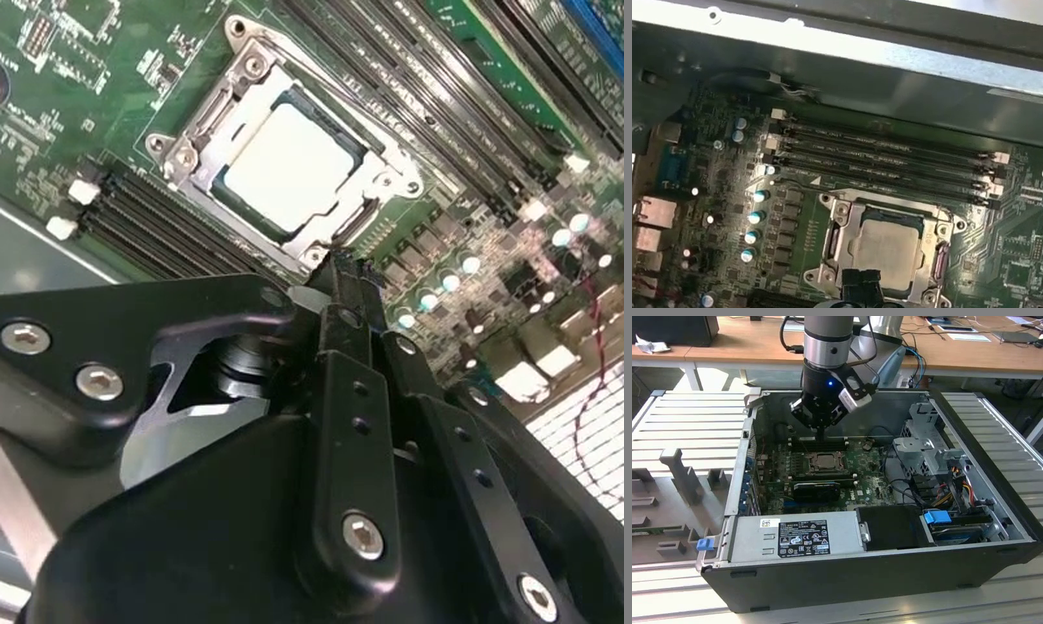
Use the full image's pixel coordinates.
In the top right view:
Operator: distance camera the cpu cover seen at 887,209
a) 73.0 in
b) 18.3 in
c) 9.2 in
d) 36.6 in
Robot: c
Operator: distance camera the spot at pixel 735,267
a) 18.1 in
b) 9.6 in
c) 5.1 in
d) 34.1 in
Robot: b
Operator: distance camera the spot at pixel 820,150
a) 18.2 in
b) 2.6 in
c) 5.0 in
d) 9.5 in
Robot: d
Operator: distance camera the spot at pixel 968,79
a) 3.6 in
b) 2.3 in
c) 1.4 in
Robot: a
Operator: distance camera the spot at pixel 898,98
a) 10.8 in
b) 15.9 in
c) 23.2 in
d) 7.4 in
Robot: d
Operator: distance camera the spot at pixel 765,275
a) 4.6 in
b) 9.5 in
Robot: b
